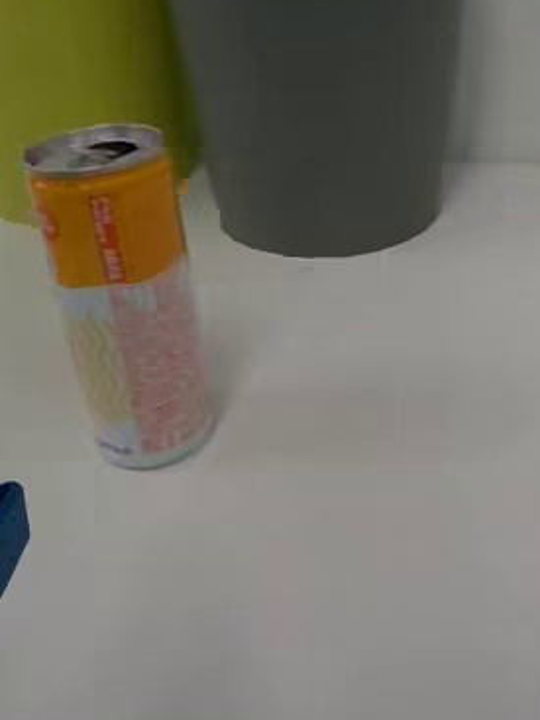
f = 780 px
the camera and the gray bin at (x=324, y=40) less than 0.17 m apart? No
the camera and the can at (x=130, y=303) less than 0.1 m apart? No
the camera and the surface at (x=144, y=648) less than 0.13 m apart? No
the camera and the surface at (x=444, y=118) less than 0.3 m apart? No
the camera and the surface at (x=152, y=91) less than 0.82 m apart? Yes
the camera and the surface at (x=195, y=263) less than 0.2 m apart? No
